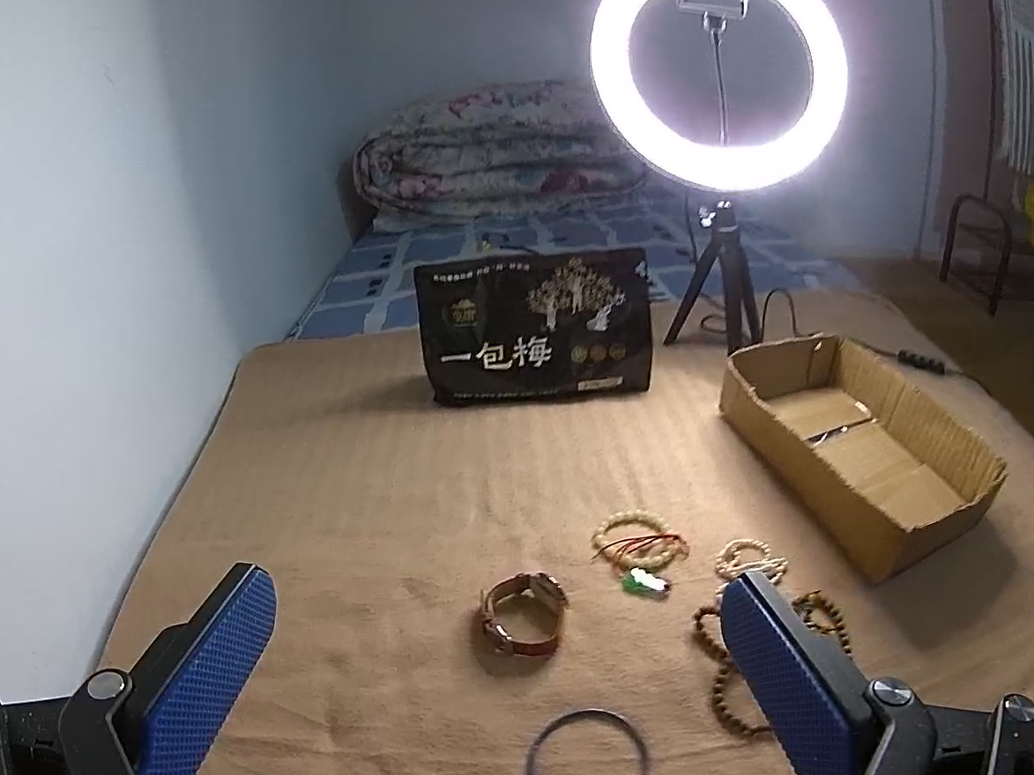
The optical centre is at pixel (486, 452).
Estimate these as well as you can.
In the camera's frame, with x right, y down, z forward, what is the (x, y, z) position of the brown-strapped watch in cm?

(3.4, 11.6, 35.9)

